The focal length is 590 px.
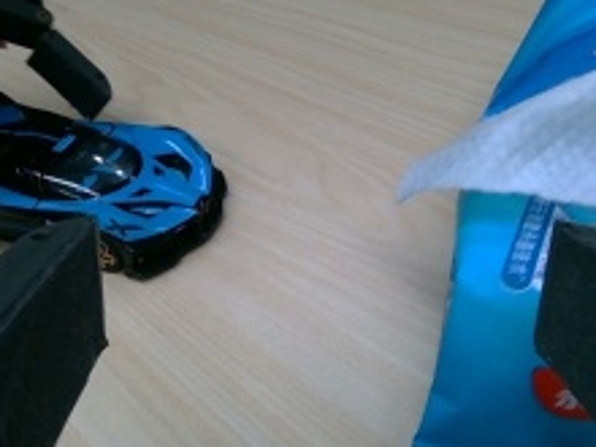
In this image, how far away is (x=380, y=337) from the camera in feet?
0.635

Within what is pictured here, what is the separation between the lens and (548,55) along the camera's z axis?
20.2cm

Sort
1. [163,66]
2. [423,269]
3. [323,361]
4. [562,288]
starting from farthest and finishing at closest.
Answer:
[163,66] > [423,269] > [323,361] > [562,288]

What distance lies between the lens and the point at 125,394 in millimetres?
185

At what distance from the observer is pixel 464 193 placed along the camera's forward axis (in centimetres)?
15.9

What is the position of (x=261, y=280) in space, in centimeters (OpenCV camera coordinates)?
(-1.4, 2.1, 21.6)

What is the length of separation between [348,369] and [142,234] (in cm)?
8.9

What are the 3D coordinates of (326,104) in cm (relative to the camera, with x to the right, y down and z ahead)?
(1.4, -6.1, 30.3)

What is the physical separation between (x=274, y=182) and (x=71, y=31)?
0.249 m

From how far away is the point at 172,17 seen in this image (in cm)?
41.2

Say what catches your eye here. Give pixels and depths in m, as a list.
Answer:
- pack (488, 367): 0.127 m
- car (82, 172): 0.236 m

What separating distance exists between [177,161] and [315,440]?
0.416 feet

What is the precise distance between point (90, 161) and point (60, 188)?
18mm

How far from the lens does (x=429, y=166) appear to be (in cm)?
14.7

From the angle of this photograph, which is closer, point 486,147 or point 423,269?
point 486,147

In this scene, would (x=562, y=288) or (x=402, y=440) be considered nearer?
(x=562, y=288)

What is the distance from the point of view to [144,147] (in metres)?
0.247

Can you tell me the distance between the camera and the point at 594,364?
0.085 m
